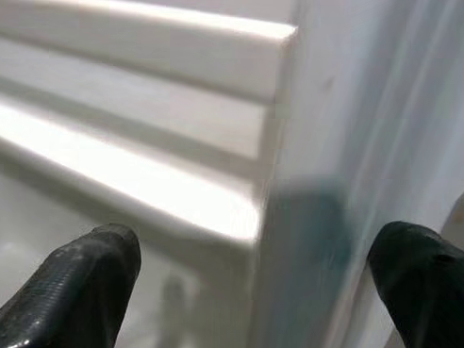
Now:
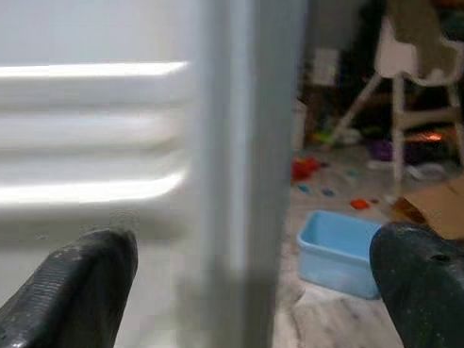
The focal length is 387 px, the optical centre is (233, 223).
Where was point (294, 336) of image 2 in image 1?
hidden
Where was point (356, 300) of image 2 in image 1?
hidden
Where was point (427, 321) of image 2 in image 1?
on the gripper
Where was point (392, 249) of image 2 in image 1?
on the gripper
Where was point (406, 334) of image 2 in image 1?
on the gripper
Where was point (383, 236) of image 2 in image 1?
on the gripper
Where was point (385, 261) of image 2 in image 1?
on the gripper
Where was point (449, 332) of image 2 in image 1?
on the gripper
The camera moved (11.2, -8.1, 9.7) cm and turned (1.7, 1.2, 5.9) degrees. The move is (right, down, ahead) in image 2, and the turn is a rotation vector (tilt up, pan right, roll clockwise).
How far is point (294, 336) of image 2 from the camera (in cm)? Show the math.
Match in image 1: hidden, so can't triangulate
Depth by eye ≈ 112.9 cm
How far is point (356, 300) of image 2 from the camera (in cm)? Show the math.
Match in image 1: hidden, so can't triangulate
Depth by eye ≈ 126.7 cm
